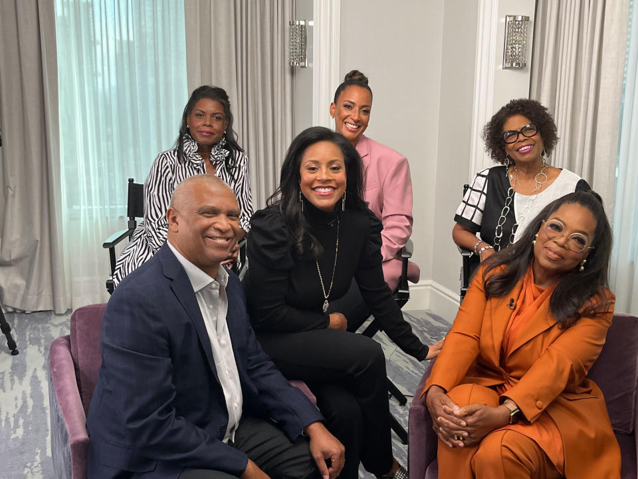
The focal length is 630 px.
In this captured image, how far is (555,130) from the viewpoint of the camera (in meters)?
2.89

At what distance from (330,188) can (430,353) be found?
2.24 feet

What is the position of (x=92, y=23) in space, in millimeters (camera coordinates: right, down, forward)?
(-1428, -1360, 3990)

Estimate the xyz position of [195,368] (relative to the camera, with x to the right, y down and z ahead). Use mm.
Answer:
(-311, 324, 1595)

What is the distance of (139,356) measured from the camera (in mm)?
1466

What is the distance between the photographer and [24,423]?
9.20ft

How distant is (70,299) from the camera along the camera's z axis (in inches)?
169

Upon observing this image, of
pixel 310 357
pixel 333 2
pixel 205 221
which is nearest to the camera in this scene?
pixel 205 221

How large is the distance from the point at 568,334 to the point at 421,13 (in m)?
2.80

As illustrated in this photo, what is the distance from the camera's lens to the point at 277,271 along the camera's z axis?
2.01 metres

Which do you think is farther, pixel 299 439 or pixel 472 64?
pixel 472 64

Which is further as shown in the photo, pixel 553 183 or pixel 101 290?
pixel 101 290

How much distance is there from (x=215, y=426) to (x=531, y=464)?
2.79 ft

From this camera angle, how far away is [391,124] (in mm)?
4152

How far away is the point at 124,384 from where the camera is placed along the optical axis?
1455 millimetres

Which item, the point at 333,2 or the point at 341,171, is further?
the point at 333,2

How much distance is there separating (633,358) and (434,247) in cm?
248

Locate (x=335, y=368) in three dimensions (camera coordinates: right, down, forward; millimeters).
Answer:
(54, 408, 2006)

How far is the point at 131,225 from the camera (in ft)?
11.0

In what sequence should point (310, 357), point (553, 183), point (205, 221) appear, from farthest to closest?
point (553, 183) > point (310, 357) > point (205, 221)

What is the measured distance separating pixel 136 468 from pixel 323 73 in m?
2.85

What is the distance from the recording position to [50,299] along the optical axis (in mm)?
4211

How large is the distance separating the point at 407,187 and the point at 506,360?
4.48 feet
